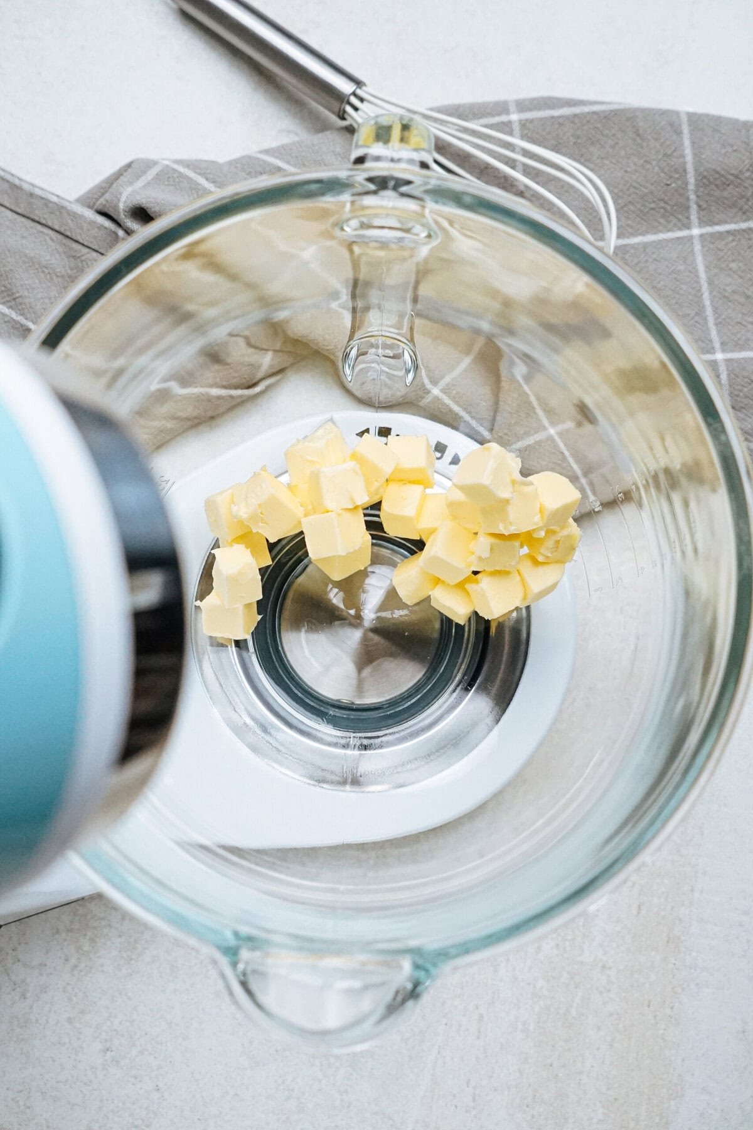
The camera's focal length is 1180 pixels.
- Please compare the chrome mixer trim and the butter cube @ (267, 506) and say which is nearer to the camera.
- The chrome mixer trim
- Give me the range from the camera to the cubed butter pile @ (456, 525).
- About 397 mm
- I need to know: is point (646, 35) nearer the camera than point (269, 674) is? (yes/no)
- No
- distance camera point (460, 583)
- About 406 mm
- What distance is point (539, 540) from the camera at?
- About 394 mm
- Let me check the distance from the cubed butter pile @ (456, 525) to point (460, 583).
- About 21 mm
